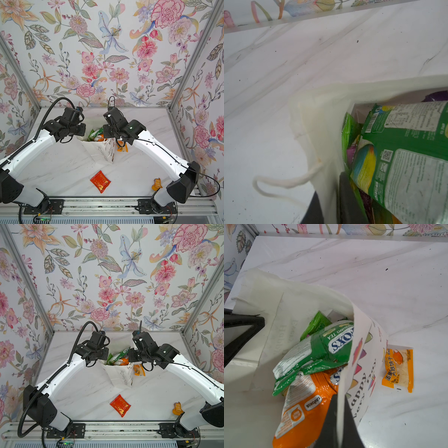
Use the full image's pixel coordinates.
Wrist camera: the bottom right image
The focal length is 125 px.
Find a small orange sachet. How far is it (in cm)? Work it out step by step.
Pixel: (398, 369)
Edges: (385, 366), (413, 370)
Size in the image = √((413 − 385)² + (370 − 366)²) = 28 px
True size ≈ 6.8 cm
Distance = focal length × true size ÷ size in the image = 125 × 6.8 ÷ 28 = 30.4 cm
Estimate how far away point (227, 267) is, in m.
0.566
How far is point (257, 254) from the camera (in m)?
0.566
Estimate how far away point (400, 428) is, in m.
0.296
